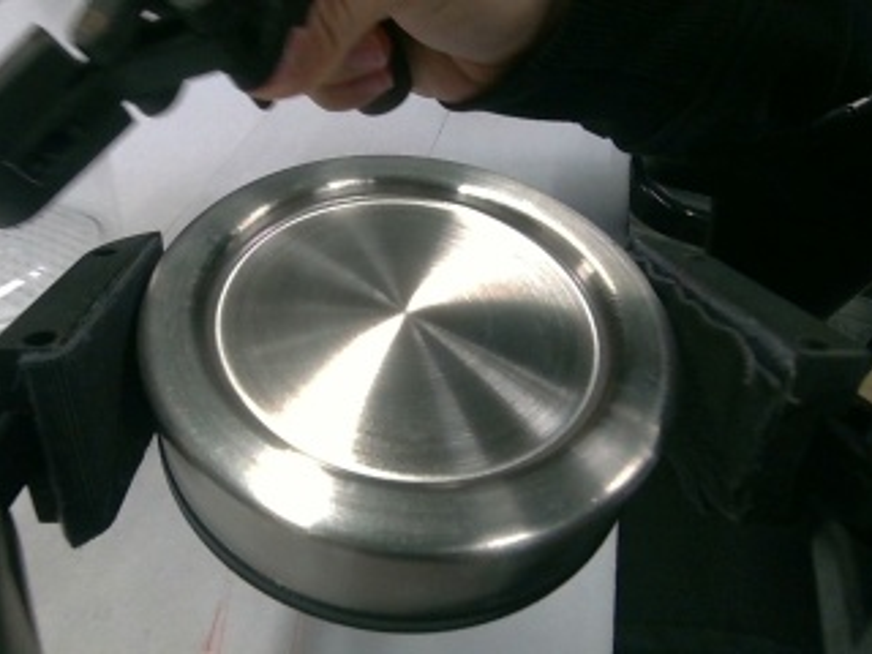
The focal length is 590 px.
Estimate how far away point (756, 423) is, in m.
0.07
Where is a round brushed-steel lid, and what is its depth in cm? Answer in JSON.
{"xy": [404, 333], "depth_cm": 8.5}
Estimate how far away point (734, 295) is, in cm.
8.3
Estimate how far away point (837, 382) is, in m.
0.07
